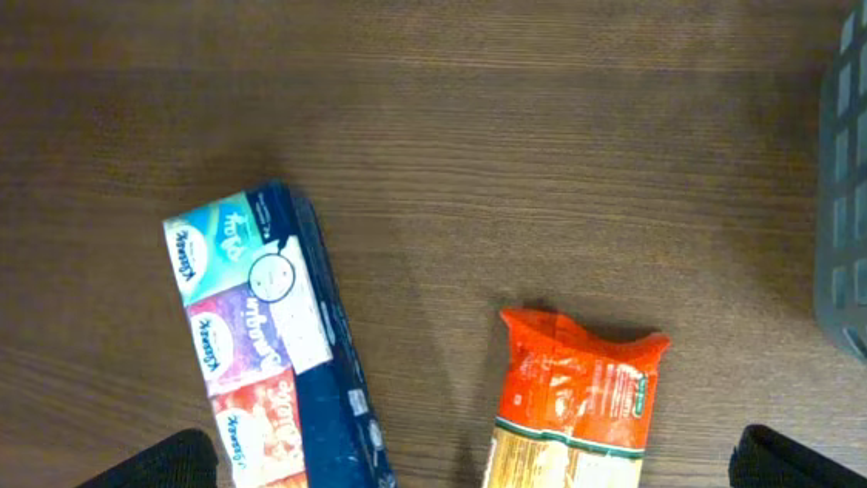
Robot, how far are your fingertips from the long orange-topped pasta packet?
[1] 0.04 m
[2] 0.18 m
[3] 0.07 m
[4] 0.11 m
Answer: 2
